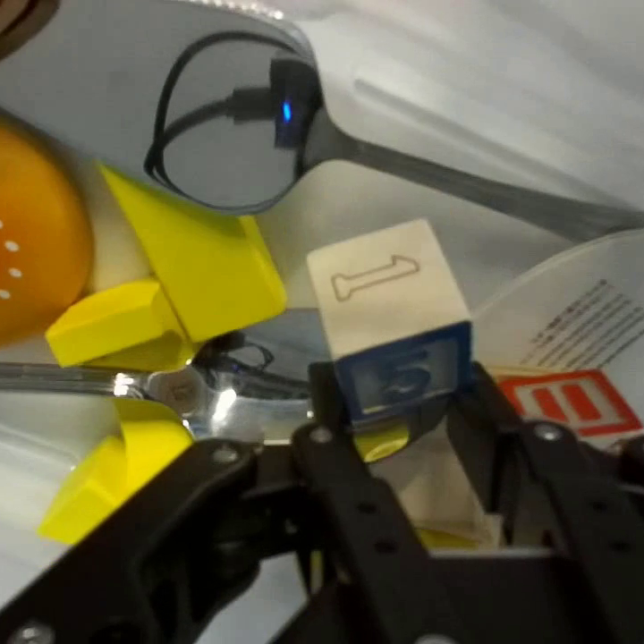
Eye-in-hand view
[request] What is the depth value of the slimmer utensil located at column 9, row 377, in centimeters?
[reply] 20.9 cm.
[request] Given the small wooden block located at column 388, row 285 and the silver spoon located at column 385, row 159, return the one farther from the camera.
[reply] I think the silver spoon.
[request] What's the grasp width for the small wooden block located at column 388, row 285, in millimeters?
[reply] It's about 30 mm across.
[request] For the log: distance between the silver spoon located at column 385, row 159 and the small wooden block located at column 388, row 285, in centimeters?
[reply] 5.6 cm
